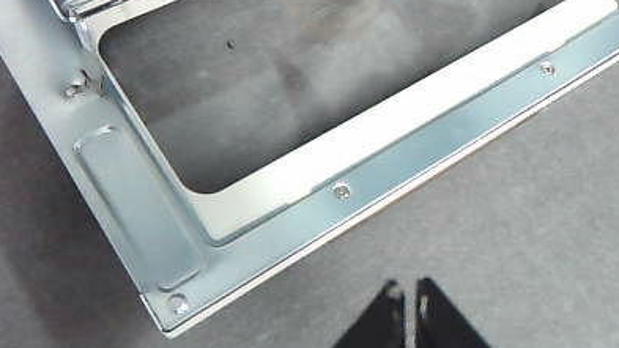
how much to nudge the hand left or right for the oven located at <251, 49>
left: 81 mm
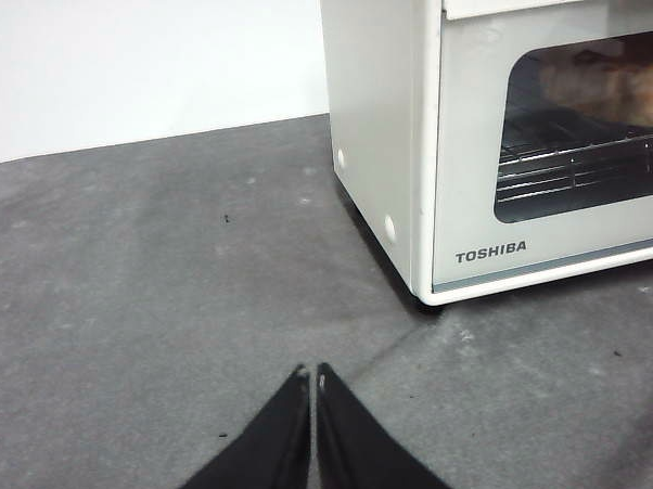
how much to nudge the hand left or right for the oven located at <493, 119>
right: 83 mm
